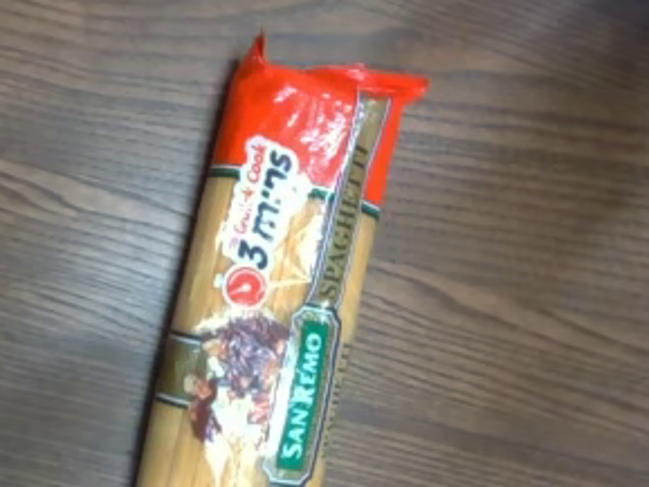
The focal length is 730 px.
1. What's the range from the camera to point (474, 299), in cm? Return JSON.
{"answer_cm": 39.3}
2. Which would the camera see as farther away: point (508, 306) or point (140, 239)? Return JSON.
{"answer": "point (508, 306)"}
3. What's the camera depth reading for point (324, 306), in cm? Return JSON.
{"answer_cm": 33.0}
